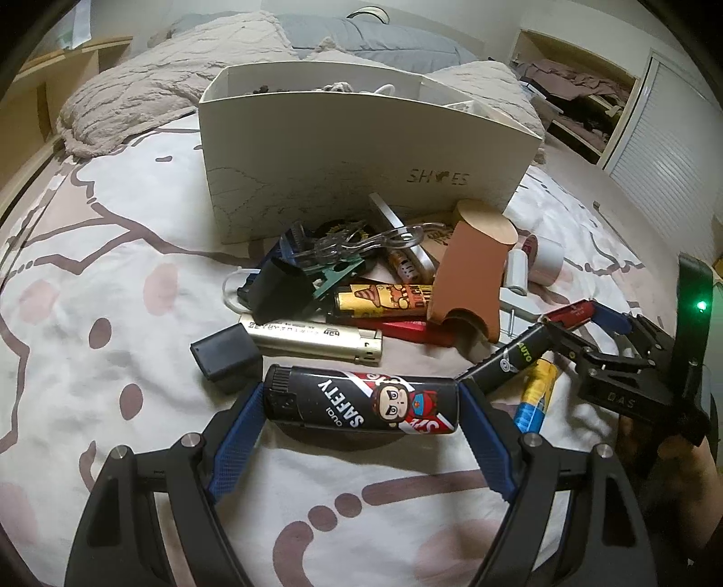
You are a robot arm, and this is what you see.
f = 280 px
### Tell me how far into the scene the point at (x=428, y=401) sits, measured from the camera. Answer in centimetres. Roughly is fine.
10 centimetres or so.

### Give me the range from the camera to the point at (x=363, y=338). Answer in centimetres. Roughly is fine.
15 centimetres or so.

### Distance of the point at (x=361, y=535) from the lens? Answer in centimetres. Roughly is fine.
Maybe 9 centimetres.

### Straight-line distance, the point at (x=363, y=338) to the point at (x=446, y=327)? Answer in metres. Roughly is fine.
Approximately 0.05 metres.

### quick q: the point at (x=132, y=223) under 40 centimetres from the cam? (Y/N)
Y

